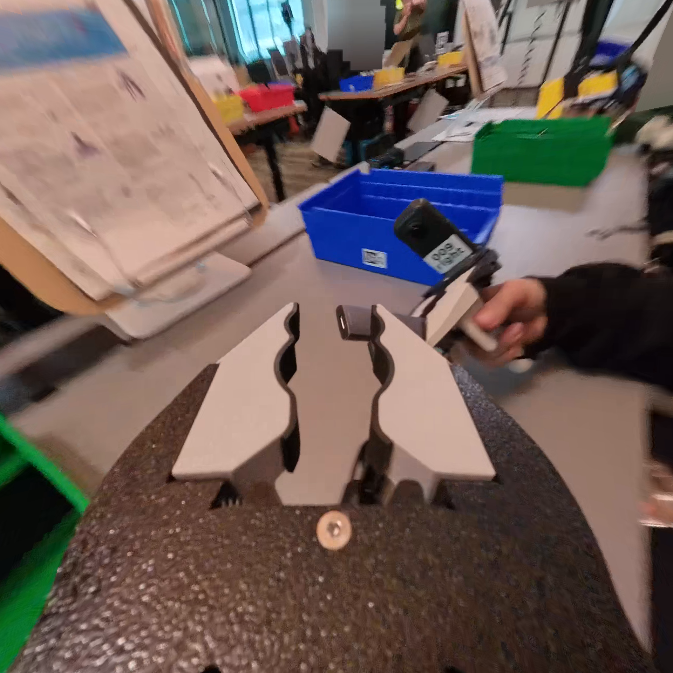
Q1. the depth at the blue bin at (344, 235)?
A1. The blue bin at (344, 235) sits about 46.6 cm away.

Q2. Which one is closer up, the tilted document stand at (111, 160) or the slim grey USB hub at (355, 327)?
A2. The slim grey USB hub, it seems.

Q3. What is the depth separation between point (387, 353) and the green bin at (539, 149), the farther of the two?
A3. About 55.8 cm.

Q4. How far from the tilted document stand at (111, 160) is point (35, 187)?
A4. They're about 8.5 cm apart.

Q5. how far away is the blue bin at (344, 235) from the slim grey USB hub at (355, 327)
A5. Approximately 34.5 cm.

Q6. How far off is point (328, 142) from whoever took this picture?
A6. About 317.7 cm.

Q7. Estimate the depth separation of point (645, 250) relative to point (35, 187).
A7. The gap is 16.2 cm.

